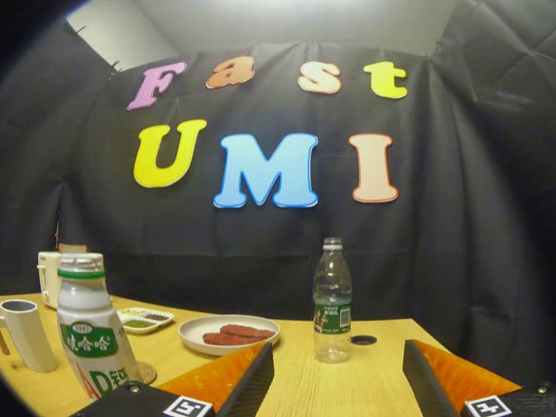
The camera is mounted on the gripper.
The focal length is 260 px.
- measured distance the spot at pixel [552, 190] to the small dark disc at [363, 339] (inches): 23.0
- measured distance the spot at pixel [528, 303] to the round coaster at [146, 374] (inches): 32.7
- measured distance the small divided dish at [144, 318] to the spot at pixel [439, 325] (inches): 34.7
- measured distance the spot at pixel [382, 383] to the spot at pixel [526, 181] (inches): 24.8
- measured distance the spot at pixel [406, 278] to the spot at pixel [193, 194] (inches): 33.1
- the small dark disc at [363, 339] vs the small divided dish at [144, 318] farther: small divided dish
